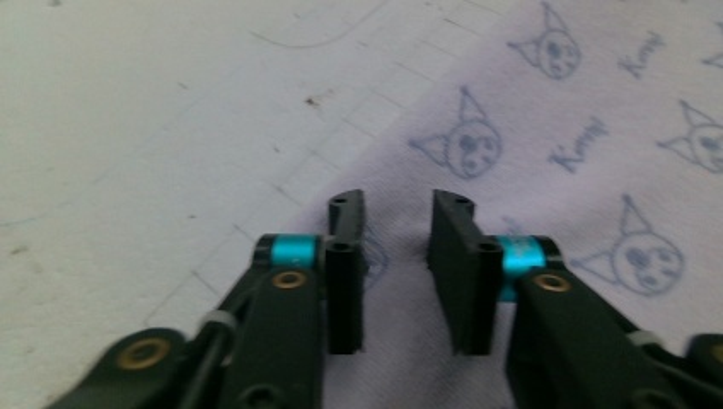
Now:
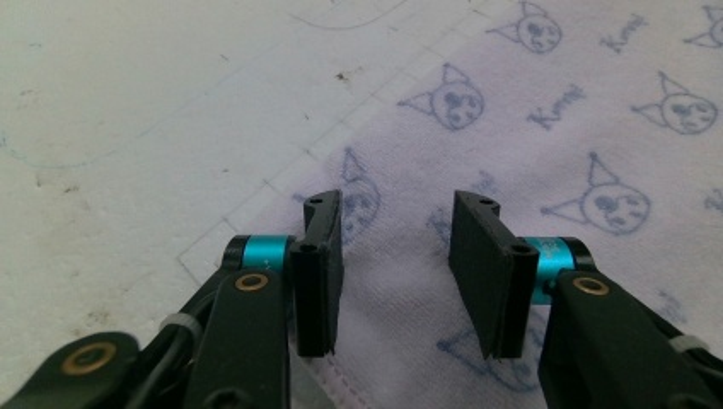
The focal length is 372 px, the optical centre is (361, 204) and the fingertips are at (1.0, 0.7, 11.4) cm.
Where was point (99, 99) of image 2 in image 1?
[47, 142]
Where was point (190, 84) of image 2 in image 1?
[147, 118]
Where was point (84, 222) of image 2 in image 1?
[36, 288]
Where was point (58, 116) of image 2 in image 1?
[0, 164]
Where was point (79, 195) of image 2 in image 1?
[28, 256]
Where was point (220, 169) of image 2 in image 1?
[186, 215]
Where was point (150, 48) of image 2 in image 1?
[101, 79]
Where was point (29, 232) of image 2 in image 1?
out of view
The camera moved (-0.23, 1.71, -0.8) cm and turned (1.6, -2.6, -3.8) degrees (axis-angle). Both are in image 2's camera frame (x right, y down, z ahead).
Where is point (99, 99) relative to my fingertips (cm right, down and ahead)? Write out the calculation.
In image 1: (47, 142)
Lens distortion: small
With the camera's turn undone = (47, 142) rotated by (-1.6, 2.6, 3.8) degrees = (80, 135)
Parallax in y = 135 - 99 = 36 px
Pixels from centre = 135 - 204 = -69 px
Depth = (focal length × move down - pixels from centre × move ahead) / parallax = (372 × 1.71 - (-69) × (-0.8)) / 36 = (636.12 - 55.2) / 36 = 580.92 / 36 = 16.1 cm
Right of the camera ≈ -11.5 cm
Down from the camera ≈ -4.6 cm
From the fingertips = (right, down, depth) - fingertips = (-11.5, -4.6, 16.1) - (1.0, 0.7, 11.4) = (-12.5, -5.3, 4.7) cm
Is that point where the fingertips would close? no
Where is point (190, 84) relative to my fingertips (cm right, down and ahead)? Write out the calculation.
In image 1: (147, 118)
Lens distortion: small
With the camera's turn undone = (147, 118) rotated by (-1.6, 2.6, 3.8) degrees = (176, 118)
Parallax in y = 118 - 84 = 34 px
Pixels from centre = 118 - 204 = -86 px
Depth = (focal length × move down - pixels from centre × move ahead) / parallax = (372 × 1.71 - (-86) × (-0.8)) / 34 = (636.12 - 68.8) / 34 = 567.32 / 34 = 16.7 cm
Right of the camera ≈ -7.8 cm
Down from the camera ≈ -5.5 cm
From the fingertips = (right, down, depth) - fingertips = (-7.8, -5.5, 16.7) - (1.0, 0.7, 11.4) = (-8.8, -6.2, 5.3) cm
Is that point where the fingertips would close? no
